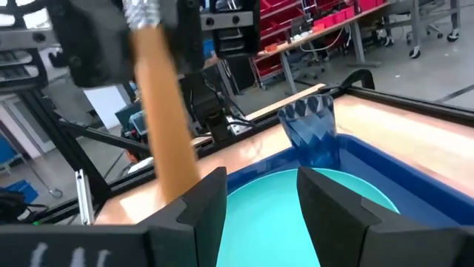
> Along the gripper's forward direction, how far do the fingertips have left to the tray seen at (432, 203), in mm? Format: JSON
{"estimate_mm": 125}
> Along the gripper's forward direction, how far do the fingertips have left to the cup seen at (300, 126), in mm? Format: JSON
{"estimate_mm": 247}
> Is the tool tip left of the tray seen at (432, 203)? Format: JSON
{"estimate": true}
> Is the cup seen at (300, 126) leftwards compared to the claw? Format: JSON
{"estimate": false}
